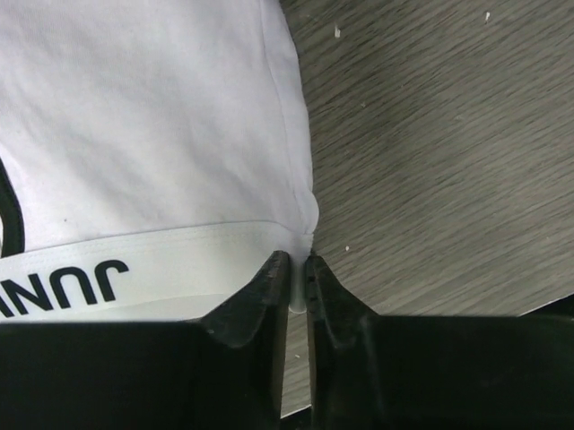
Query: Tell me the distance from the viewpoint to pixel column 388, row 257. In millimeters, please.
Result: 149
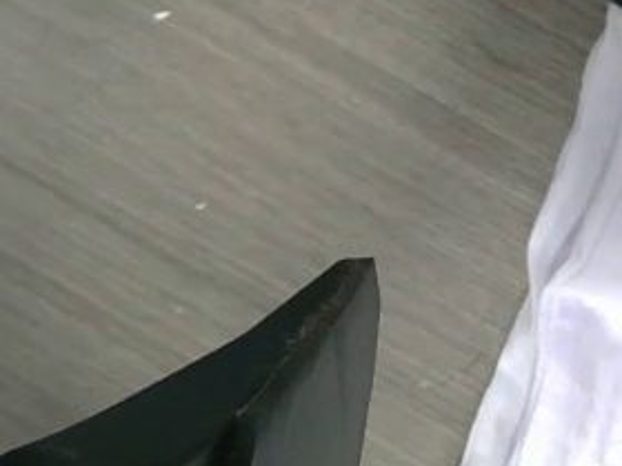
Query: Tell me the distance from the viewpoint to pixel column 560, row 49. In millimeters, please.
Result: 189
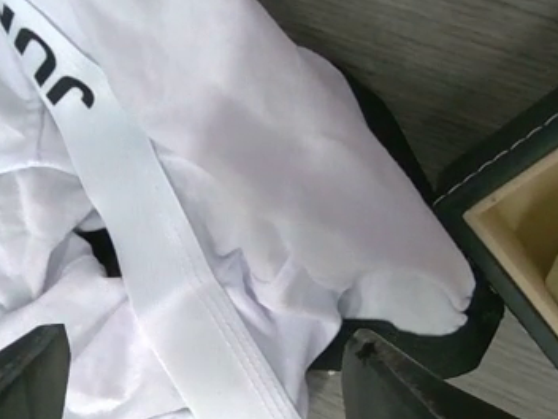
Query: Tell me the distance from the viewpoint to pixel column 549, row 134. In millimeters, please.
Result: 169
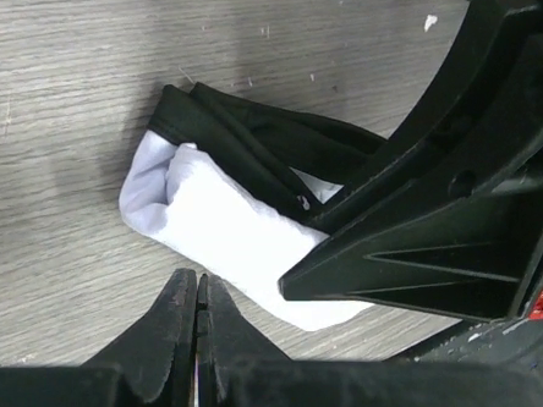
Query: Tell me the distance from the viewpoint to pixel column 250, row 88. In millimeters, please.
Result: 231
